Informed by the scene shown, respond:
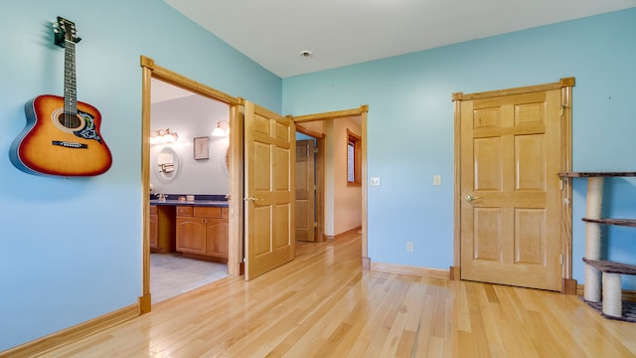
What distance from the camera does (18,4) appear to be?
1692mm

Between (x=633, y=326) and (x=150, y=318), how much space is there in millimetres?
3640

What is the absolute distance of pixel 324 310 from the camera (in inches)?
93.8

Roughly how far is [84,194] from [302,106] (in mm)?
2773

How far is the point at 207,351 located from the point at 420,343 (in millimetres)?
1372

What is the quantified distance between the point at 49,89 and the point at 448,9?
318 cm

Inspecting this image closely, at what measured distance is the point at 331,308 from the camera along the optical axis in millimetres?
2418

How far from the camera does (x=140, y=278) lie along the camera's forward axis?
7.61 feet

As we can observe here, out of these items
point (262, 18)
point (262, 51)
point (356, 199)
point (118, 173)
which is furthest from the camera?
point (356, 199)

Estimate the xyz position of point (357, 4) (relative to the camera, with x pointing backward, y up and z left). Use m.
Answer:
(-2.55, 1.56, -0.35)

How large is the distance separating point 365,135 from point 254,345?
2.65 meters

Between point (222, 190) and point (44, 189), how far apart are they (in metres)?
2.97

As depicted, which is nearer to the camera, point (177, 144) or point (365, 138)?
point (365, 138)

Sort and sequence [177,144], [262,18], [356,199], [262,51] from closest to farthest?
[262,18]
[262,51]
[177,144]
[356,199]

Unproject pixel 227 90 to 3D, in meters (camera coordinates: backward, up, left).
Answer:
(-3.22, 0.99, 1.03)

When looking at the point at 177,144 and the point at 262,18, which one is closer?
the point at 262,18

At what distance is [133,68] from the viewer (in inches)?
90.3

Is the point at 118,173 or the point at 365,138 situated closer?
the point at 118,173

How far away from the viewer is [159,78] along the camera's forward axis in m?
2.54

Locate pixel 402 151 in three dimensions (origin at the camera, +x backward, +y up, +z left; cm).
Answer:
(-347, 33, -103)

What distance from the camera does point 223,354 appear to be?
1.75m

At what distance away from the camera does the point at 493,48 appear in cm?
311

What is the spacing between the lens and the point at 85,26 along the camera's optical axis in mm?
1997
